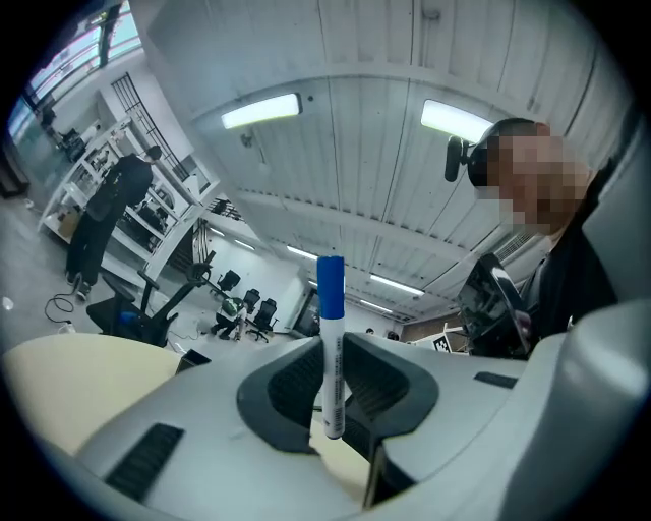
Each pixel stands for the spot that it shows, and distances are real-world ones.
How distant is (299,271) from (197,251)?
4294 mm

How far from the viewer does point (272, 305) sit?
4.282 meters

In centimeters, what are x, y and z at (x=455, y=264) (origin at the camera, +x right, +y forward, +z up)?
(225.5, 226.8, -10.6)

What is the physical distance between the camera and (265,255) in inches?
218.55

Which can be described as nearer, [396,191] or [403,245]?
[396,191]

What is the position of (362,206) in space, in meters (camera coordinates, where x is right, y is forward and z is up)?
(0.519, 2.193, 0.776)

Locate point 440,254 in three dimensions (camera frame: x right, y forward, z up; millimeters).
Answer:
(1688, 1994, 48)

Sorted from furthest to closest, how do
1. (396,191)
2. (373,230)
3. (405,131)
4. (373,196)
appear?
(373,230) → (373,196) → (396,191) → (405,131)

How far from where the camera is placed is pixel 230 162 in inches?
94.82

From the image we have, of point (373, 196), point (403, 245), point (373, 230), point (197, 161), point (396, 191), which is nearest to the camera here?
point (396, 191)

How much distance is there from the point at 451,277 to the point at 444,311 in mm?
1568

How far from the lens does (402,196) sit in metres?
1.761

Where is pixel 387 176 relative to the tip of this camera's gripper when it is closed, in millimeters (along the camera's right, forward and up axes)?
(687, 1506, 1011)

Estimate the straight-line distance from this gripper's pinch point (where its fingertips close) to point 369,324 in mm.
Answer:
6470

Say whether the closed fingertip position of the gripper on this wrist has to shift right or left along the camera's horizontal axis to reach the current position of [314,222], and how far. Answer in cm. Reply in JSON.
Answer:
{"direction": "left", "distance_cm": 27.2}

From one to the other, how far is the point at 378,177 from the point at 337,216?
0.945m

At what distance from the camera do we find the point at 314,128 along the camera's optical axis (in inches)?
56.28

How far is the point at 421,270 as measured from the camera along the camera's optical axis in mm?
2909

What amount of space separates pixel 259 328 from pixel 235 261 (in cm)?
293.7

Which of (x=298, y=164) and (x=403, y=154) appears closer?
(x=403, y=154)

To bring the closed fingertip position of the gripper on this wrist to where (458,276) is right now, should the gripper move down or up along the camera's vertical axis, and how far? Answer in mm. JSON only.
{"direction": "down", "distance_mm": 304}

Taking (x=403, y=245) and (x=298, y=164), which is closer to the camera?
(x=298, y=164)

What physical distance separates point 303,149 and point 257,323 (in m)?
4.212

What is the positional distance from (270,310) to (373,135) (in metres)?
4.595

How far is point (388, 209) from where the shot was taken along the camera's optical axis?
6.656ft

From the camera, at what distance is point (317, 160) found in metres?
1.803

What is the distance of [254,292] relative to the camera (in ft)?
15.383
